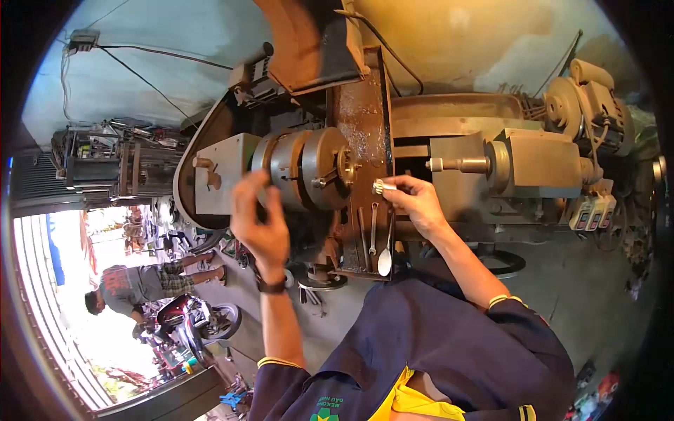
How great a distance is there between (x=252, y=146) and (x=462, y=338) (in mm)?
482

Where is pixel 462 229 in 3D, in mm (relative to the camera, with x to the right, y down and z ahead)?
(312, 43, 482)

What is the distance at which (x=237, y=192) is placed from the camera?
0.255 metres

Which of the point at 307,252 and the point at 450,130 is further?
the point at 307,252

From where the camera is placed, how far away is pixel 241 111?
2.061ft

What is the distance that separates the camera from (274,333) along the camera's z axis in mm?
324

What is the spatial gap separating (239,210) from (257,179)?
46mm

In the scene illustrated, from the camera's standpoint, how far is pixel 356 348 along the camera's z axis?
34.5 cm

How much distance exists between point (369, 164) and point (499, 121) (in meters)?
0.368

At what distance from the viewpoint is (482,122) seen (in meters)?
0.410

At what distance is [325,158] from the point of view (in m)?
0.347

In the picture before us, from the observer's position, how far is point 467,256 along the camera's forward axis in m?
0.307

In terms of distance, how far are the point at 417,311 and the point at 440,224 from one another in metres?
0.158

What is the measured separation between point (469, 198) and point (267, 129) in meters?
0.663

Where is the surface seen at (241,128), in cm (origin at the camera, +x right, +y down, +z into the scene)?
(-34.1, -29.3, 65.4)

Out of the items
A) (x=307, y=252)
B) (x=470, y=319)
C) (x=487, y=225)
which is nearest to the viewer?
(x=470, y=319)

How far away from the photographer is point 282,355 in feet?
1.057

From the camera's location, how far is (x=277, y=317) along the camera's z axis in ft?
1.055

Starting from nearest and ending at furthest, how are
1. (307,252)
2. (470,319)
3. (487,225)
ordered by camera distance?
(470,319), (487,225), (307,252)

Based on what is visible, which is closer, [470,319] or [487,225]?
[470,319]

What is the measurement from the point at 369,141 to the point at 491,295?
0.458 m

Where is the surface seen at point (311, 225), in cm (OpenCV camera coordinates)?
(-8.1, 4.0, 62.1)
